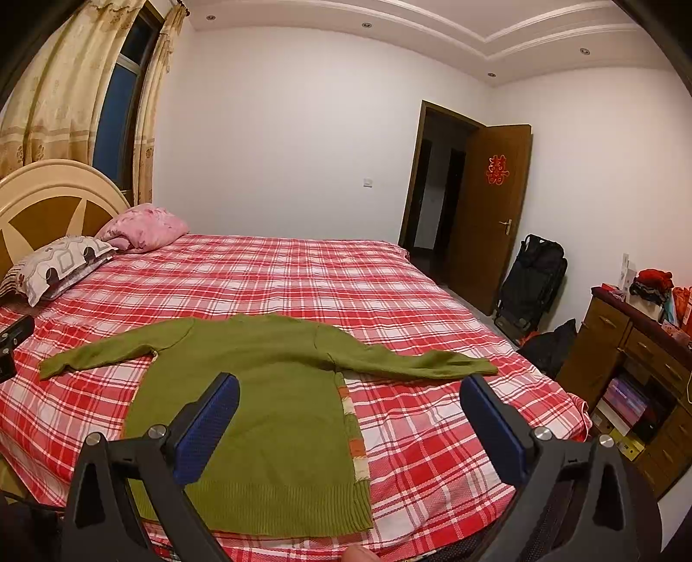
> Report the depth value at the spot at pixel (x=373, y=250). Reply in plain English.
I'd say 1.56 m.
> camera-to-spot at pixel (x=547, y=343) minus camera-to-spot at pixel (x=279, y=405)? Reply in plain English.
That's about 1.06 m.
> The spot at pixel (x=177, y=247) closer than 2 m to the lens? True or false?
True
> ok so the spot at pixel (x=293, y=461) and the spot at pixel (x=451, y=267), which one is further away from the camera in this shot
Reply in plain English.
The spot at pixel (x=451, y=267) is more distant.
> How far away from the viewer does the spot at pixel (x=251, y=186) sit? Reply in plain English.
That's 2.12 m.
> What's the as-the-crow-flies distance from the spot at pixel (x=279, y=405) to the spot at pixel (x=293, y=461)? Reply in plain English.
Just about 0.12 m.
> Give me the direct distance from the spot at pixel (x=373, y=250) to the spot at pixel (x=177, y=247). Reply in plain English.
Close to 1.13 m.
